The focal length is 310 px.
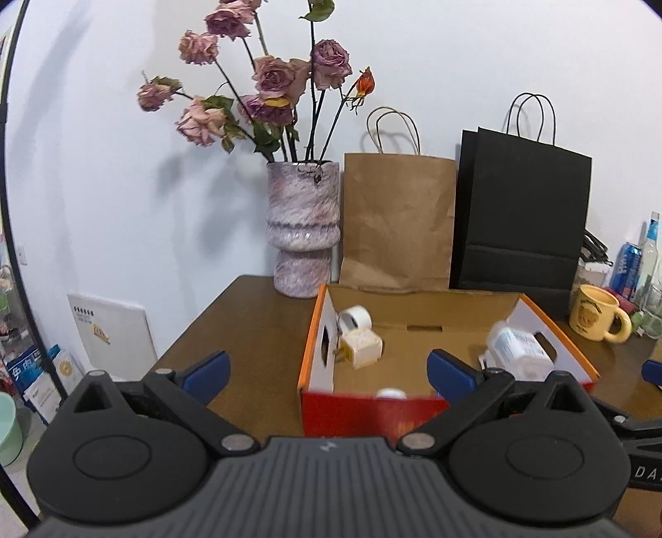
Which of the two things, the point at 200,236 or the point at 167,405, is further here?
the point at 200,236

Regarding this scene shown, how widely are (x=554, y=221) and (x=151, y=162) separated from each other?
867 millimetres

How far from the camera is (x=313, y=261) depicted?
0.544 metres

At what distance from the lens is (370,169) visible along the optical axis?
527 mm

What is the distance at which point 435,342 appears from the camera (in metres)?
0.439

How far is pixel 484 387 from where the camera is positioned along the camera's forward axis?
0.273 feet

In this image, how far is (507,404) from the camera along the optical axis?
0.081 meters

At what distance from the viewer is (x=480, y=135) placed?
16.62 inches

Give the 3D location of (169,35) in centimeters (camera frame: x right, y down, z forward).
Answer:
(-38.1, -57.2, 48.9)

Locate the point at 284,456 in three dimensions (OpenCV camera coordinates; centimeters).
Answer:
(-0.9, 3.6, 5.4)

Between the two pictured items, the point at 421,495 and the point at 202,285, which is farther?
the point at 202,285

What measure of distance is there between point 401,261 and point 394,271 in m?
0.023

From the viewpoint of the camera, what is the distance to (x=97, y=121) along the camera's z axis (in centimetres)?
58.8

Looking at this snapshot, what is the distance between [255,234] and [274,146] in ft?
0.757

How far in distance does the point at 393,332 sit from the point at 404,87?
448 mm

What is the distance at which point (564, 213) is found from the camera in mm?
429

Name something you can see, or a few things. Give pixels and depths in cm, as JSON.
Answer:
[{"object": "mottled pink-grey vase", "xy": [303, 231], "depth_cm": 50.2}, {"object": "pale cube-shaped block", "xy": [361, 349], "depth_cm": 37.0}, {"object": "white tape roll", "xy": [355, 317], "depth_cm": 42.0}, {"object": "dark wooden table", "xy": [248, 314], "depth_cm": 50.1}]

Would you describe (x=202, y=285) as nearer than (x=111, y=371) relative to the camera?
Yes
